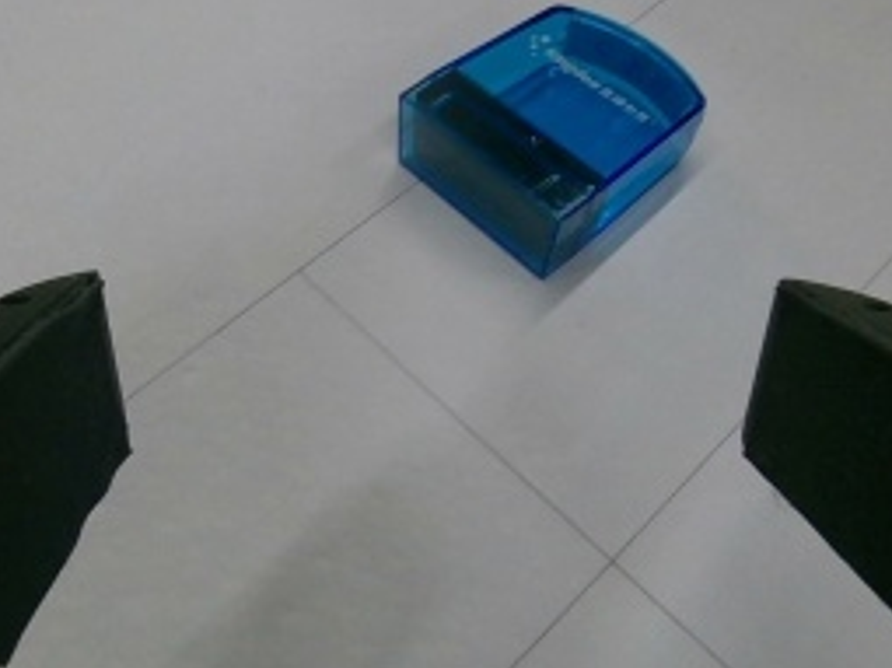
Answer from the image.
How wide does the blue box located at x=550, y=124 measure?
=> around 6.0 centimetres
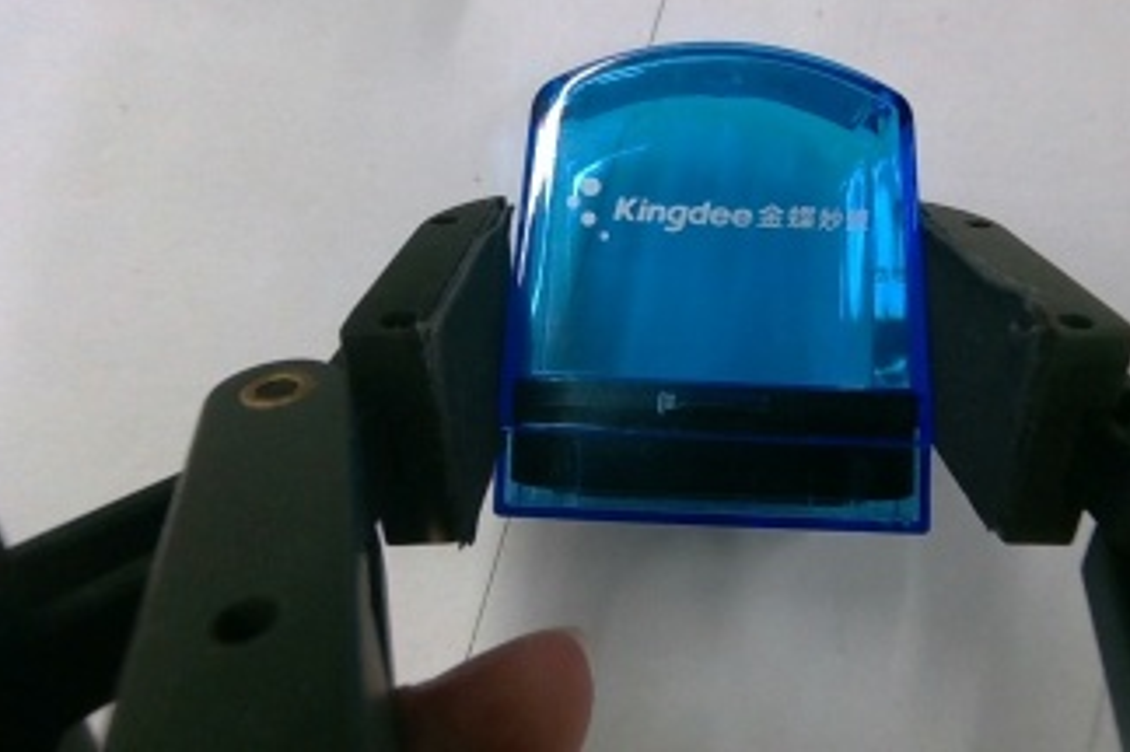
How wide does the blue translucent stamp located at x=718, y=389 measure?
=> around 5.1 centimetres
